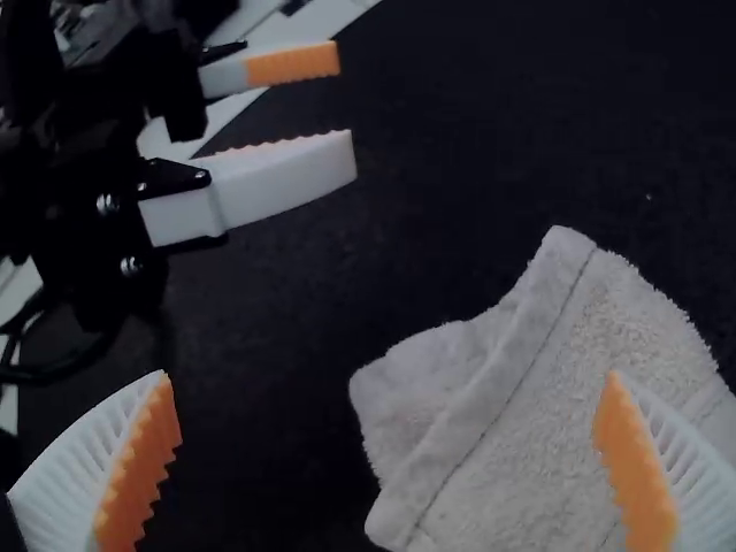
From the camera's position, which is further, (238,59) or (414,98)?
(414,98)

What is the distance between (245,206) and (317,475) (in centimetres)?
13.8

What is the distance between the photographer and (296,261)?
34.0 centimetres

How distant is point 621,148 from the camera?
26.0 centimetres

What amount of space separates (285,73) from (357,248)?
4.04 inches

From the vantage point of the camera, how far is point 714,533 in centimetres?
7.7

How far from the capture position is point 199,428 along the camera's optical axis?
1.029 ft

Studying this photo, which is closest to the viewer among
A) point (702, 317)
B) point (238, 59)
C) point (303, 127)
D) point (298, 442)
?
point (702, 317)

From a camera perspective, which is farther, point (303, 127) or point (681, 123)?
point (303, 127)

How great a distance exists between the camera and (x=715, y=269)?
0.674ft

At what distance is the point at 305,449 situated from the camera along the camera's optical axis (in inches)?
10.58

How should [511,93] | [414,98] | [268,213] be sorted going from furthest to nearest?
[414,98]
[511,93]
[268,213]

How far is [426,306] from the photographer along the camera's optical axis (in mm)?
275

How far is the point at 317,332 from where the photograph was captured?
0.303 meters

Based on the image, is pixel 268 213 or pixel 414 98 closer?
pixel 268 213

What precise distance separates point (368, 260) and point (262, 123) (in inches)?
7.69

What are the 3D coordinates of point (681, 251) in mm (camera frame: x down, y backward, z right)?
(-14, -218, 117)

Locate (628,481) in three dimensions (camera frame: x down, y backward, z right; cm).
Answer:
(3.5, -10.1, 4.5)

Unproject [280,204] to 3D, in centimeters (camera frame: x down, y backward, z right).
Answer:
(-2.2, -16.4, -2.5)

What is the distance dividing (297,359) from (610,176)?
0.167 metres

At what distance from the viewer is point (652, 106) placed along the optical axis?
0.858 feet

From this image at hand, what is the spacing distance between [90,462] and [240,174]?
88 mm

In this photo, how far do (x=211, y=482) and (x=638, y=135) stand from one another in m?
0.260
